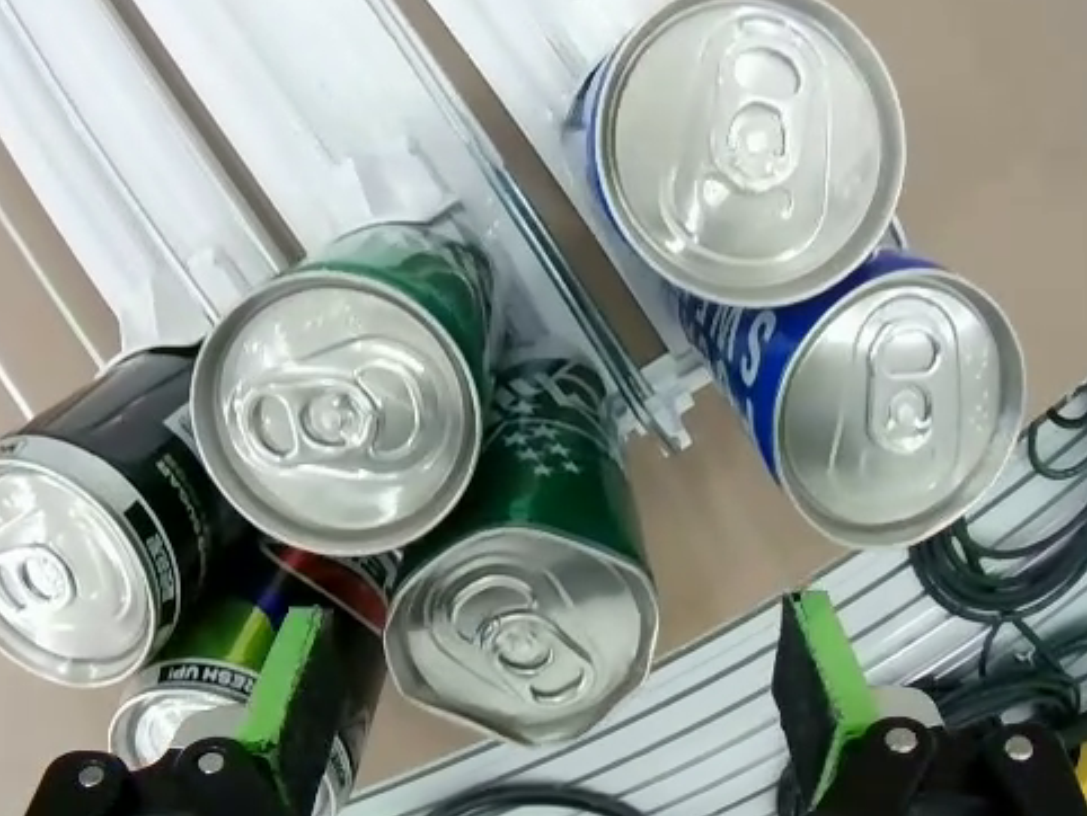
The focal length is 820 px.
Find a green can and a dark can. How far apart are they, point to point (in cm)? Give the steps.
Green can: at (519, 632), depth ≈ 14.5 cm
Dark can: at (84, 530), depth ≈ 14.7 cm
Offset across the image ≈ 8.6 cm
Depth offset = 14.7 - 14.5 = 0.2 cm
Distance = sqrt(offset across the image^2 + depth offset^2) = sqrt(8.6^2 + 0.2^2) = 8.6 cm
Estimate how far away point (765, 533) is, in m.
0.284
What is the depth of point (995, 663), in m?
0.441
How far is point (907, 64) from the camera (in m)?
0.233
